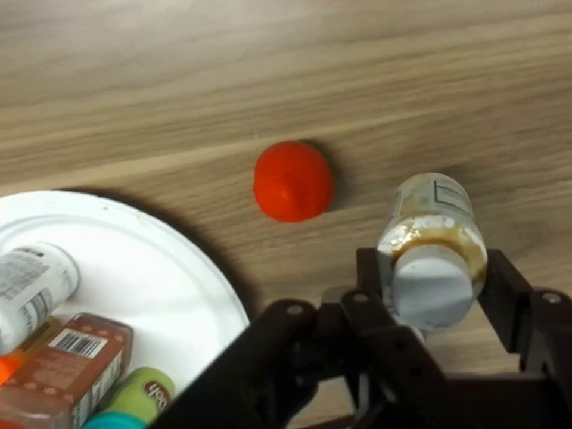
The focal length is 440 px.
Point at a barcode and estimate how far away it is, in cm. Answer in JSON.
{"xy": [72, 341], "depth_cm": 29.1}
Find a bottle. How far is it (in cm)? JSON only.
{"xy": [27, 280], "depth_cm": 26.3}
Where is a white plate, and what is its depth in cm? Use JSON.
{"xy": [154, 285], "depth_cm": 30.2}
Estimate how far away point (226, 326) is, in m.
0.293
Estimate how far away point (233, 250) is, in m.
0.288
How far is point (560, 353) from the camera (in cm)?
9.5
